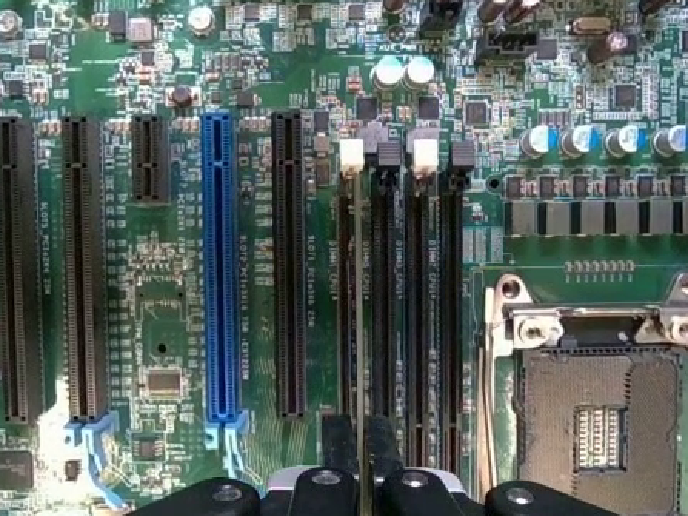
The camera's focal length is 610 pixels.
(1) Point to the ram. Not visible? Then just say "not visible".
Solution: (351, 288)
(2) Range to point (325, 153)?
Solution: 18.1 cm.
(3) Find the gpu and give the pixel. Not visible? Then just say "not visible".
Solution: not visible
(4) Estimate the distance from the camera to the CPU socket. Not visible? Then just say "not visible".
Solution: 19.0 cm.
